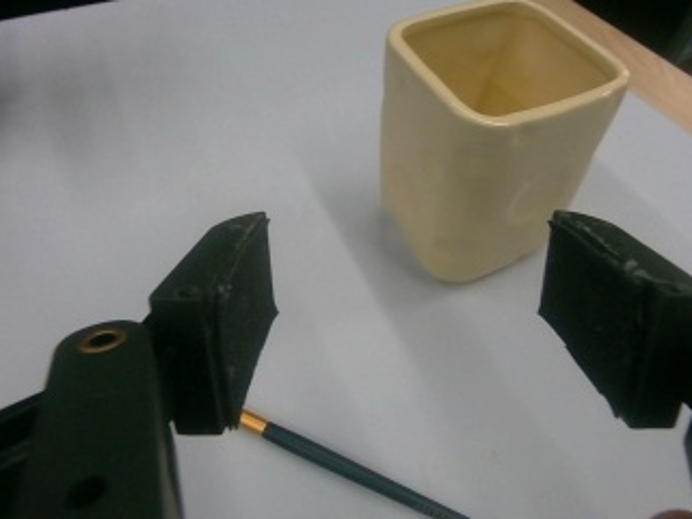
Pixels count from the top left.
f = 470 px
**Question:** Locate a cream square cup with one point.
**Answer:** (496, 139)

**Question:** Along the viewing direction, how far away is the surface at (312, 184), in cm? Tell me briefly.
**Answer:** The depth is 30.6 cm.

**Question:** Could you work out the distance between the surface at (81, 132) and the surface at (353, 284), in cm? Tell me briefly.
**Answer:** I'd say 23.1 cm.

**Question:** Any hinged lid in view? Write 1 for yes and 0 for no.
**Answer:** 0

